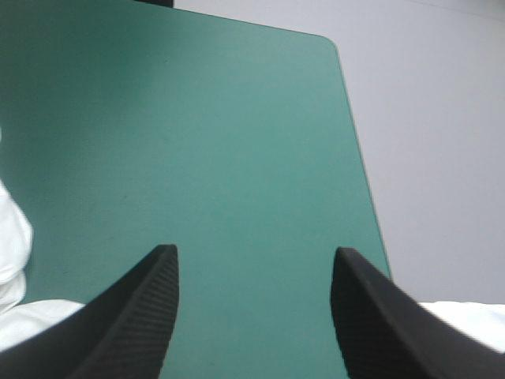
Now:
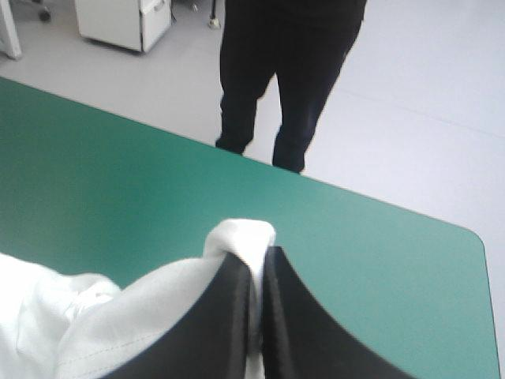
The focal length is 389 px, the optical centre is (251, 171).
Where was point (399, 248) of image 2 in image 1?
[261, 61]
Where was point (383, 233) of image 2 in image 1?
[245, 50]
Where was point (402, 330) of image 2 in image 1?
[269, 127]
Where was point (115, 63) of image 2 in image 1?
out of view
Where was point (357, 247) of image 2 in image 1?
[219, 65]
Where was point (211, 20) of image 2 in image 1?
out of view
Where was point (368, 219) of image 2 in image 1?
[228, 39]
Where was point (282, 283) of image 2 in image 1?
on the gripper
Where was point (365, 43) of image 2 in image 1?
out of view
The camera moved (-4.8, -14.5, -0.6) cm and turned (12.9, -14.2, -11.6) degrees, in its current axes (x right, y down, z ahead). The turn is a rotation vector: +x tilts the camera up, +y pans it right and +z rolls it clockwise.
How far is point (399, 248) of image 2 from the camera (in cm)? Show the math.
Same point in image 1: (261, 61)
Lens distortion: small
Without the rotation = (261, 61) rotated by (-12.9, 14.2, 11.6) degrees = (371, 163)
Parallax in y = 163 - 248 = -85 px
Pixels from centre = 163 - 171 = -8 px
Depth = (focal length · move down - pixels from centre · move ahead) / parallax = (389 · (-14.5) - (-8) · (-0.6)) / (-85) = (-5640.5 - 4.8) / (-85) = -5645.3 / (-85) = 66.4 cm
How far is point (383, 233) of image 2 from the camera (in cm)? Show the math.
Same point in image 1: (245, 50)
Lens distortion: small
Without the rotation = (245, 50) rotated by (-12.9, 14.2, 11.6) degrees = (357, 150)
Parallax in y = 150 - 233 = -83 px
Pixels from centre = 150 - 171 = -21 px
Depth = (focal length · move down - pixels from centre · move ahead) / parallax = (389 · (-14.5) - (-21) · (-0.6)) / (-83) = (-5640.5 - 12.6) / (-83) = -5653.1 / (-83) = 68.1 cm
